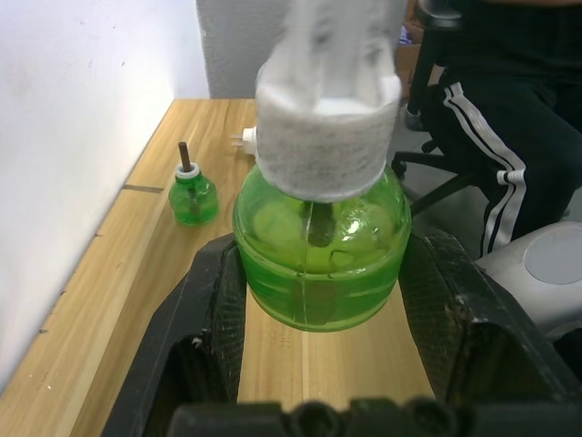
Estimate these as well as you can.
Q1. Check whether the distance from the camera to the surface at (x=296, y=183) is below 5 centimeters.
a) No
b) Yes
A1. a)

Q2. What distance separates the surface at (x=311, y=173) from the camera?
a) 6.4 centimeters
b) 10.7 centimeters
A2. a)

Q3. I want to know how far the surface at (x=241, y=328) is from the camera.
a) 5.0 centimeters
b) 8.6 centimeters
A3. b)

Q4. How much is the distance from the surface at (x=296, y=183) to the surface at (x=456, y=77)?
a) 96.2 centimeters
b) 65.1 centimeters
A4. a)

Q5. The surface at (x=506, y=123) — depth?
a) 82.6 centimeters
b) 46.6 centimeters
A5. a)

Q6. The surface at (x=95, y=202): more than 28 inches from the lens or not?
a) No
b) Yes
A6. a)

